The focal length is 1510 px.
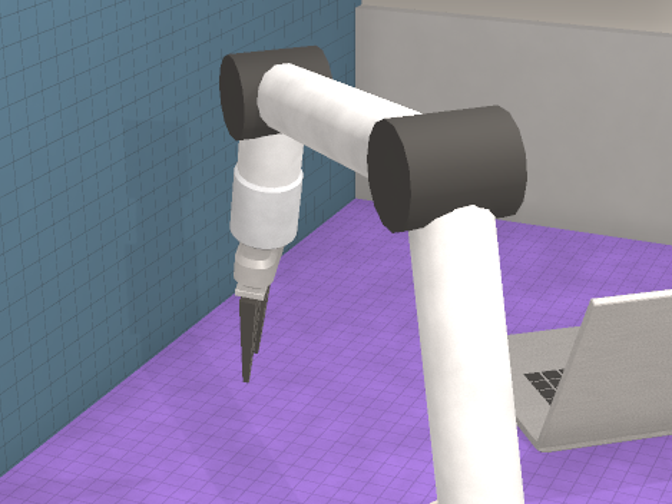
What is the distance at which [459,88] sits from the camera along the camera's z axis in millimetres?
1935

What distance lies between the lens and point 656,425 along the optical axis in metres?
1.425

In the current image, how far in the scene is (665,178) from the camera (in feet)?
6.112

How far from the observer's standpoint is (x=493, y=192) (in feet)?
2.724

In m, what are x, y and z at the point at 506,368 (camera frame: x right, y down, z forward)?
(0.096, 0.066, 0.849)

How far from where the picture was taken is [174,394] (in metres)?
1.524

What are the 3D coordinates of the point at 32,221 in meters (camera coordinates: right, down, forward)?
(-0.274, -0.028, 1.359)

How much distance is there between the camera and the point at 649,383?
136.3 centimetres

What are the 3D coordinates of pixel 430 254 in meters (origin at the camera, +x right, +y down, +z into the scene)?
(0.052, 0.001, 0.835)

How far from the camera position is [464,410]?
839 mm

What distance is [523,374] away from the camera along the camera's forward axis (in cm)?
153.6

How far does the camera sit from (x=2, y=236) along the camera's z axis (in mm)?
1320
